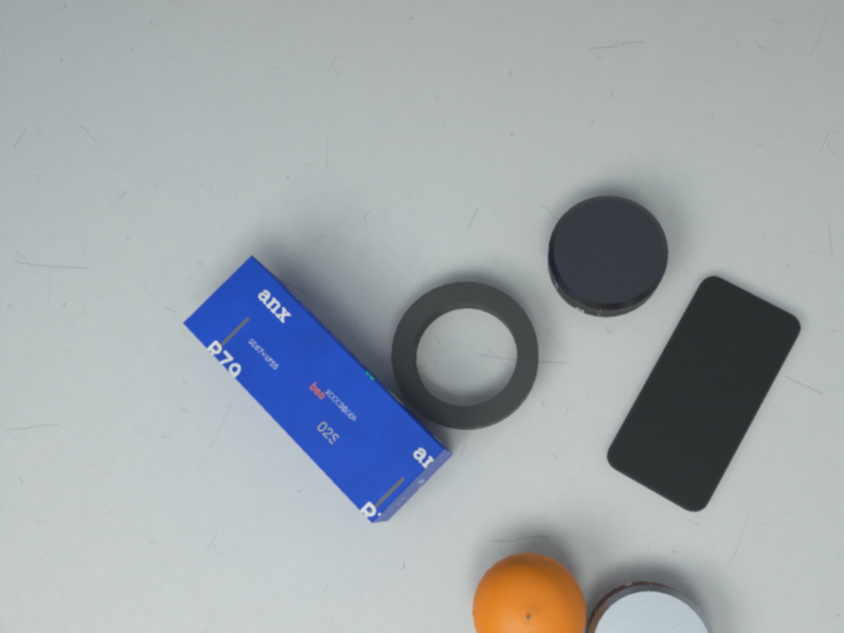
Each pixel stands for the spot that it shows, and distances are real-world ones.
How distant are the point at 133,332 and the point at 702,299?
17.14 inches

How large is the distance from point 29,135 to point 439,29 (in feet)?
1.15

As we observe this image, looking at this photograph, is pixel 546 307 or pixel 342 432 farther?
pixel 546 307

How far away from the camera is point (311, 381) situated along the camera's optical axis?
644mm

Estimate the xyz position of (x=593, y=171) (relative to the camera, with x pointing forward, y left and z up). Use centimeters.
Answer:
(72.1, -13.2, 11.1)

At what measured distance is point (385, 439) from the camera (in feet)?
2.07

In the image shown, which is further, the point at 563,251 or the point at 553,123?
the point at 553,123

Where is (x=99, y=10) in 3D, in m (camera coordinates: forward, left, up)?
(0.800, 0.273, 0.260)

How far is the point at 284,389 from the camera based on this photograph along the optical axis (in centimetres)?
64.6

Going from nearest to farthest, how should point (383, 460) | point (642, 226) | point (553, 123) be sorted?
1. point (383, 460)
2. point (642, 226)
3. point (553, 123)

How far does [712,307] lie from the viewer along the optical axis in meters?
0.68

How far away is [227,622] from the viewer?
2.260 ft

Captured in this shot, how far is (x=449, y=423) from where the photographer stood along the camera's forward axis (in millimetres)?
673

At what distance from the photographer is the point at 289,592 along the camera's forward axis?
0.69 metres

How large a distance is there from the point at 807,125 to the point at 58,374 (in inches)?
23.89

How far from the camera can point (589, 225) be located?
2.222 ft

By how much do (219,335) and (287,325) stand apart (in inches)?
1.94
